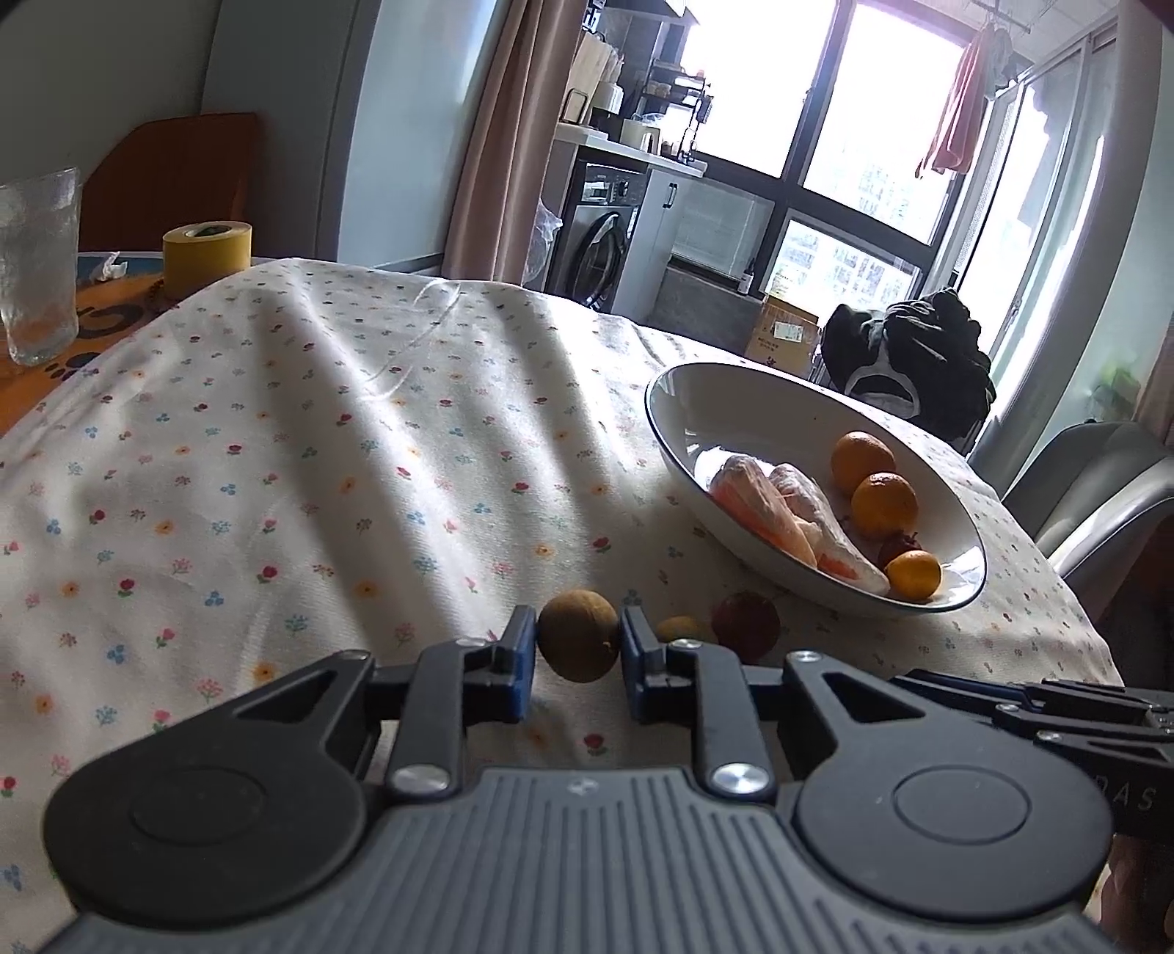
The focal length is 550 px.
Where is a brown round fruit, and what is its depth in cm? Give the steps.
Position in the image: (577, 624)
Edge pixels: (578, 590), (578, 682)
Span in the image = 682 - 590 = 92 px
Real span ~ 2.5 cm
Depth = focal length * real span / span in the image = 550 * 2.5 / 92 = 14.9 cm
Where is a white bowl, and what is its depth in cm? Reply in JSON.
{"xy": [706, 412], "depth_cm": 31.3}
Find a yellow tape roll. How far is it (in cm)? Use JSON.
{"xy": [202, 253], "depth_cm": 31.9}
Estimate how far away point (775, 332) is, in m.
2.26
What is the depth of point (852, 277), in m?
2.39
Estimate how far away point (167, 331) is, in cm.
26.1
